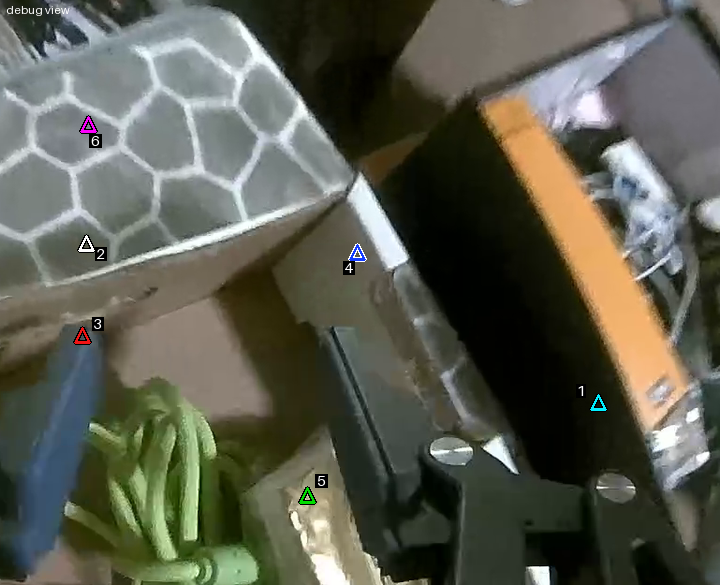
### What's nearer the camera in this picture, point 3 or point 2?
point 3

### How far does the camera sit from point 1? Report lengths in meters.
0.199

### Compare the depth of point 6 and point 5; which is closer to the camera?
point 5

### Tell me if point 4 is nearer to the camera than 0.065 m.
No

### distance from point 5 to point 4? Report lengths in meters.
0.064

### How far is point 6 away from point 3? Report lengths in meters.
0.113

